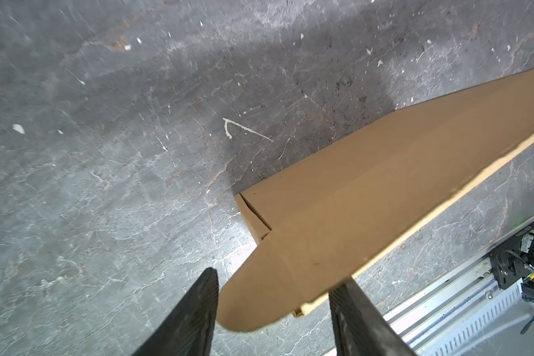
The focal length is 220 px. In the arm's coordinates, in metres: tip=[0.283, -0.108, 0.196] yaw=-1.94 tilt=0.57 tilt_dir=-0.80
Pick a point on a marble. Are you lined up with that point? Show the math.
Marble: pixel (123, 64)
Spot straight below the gripper: (272, 282)
Offset right in the picture ~ -0.124 m
Offset up in the picture ~ 0.156 m
Picture right, in the arm's axes = (cos(yaw), sin(yaw)) = (cos(-1.94), sin(-1.94)) = (-0.361, -0.933)
Picture up, in the arm's axes = (-sin(yaw), cos(yaw)) = (0.933, -0.361)
Move = offset right * picture right + offset up * picture up = -0.124 * (-0.361, -0.933) + 0.156 * (0.933, -0.361) = (0.190, 0.059) m
New position = tip + move = (0.283, -0.108) + (0.190, 0.059) = (0.473, -0.049) m
Length of the move = sqrt(0.190**2 + 0.059**2) = 0.199 m
Lined up (within 0.02 m)? 0.199 >= 0.02, so no
